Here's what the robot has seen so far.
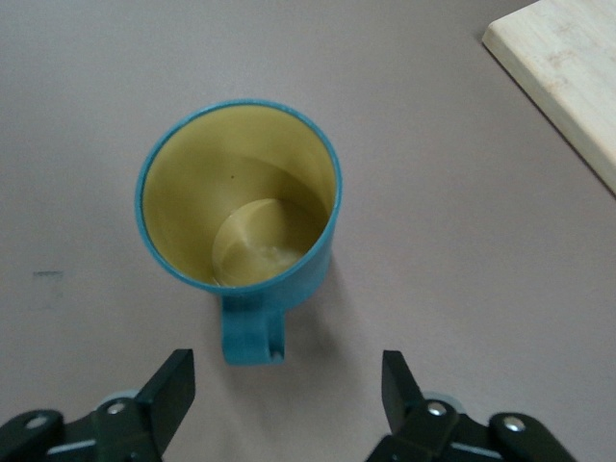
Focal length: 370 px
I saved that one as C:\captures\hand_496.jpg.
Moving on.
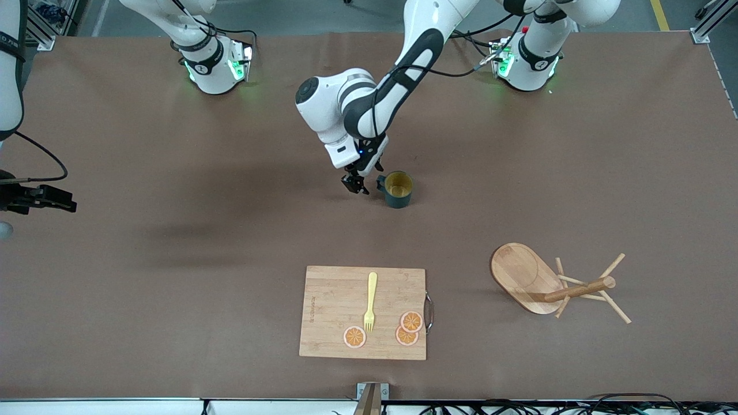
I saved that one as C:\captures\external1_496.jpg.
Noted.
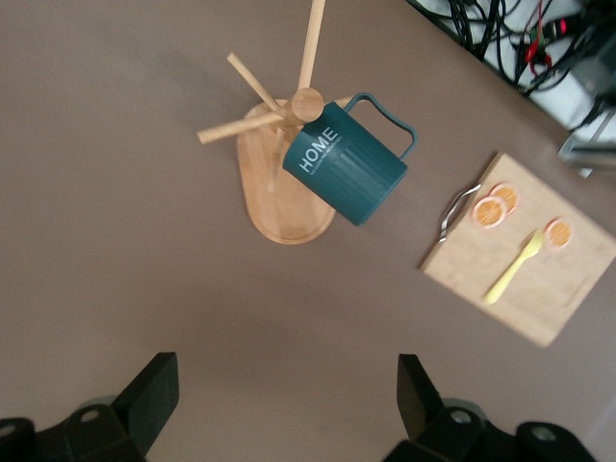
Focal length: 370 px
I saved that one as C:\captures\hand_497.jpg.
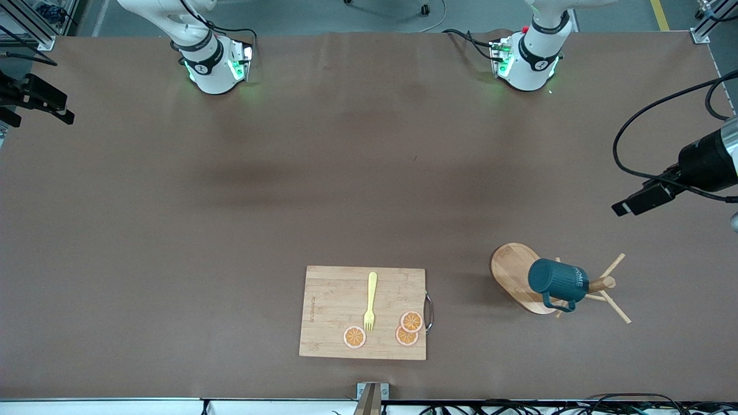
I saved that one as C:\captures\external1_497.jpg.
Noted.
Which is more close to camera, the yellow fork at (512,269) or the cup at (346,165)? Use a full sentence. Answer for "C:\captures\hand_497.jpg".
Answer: Checking the yellow fork at (512,269) against the cup at (346,165), the one with less depth is the cup.
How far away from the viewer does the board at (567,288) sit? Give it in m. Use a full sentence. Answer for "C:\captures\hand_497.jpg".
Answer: The estimated depth of the board at (567,288) from the camera is 0.705 meters.
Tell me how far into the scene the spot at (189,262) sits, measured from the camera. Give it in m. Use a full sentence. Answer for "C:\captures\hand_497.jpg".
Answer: Along the camera's viewing axis, the spot at (189,262) is 0.579 meters out.
